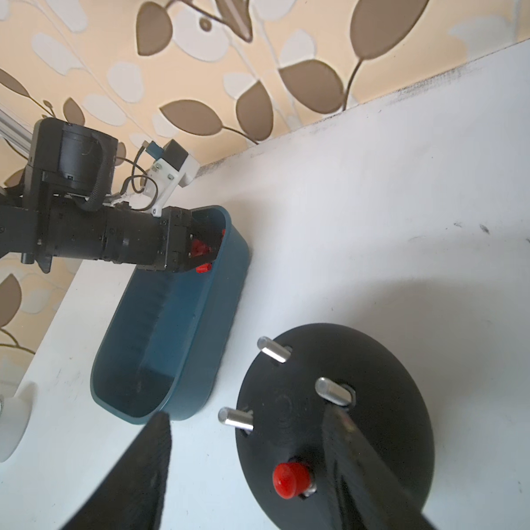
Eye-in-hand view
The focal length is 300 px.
lateral offset of the blue tray at pixel (x=160, y=352) from the gripper fingers (metres)? Roughly is fine. Number only. Positive means right.
-0.12
How far forward is the blue tray at pixel (x=160, y=352), measured from the fingertips along where the gripper points (metres)? Roughly is fine. Number only.
0.25
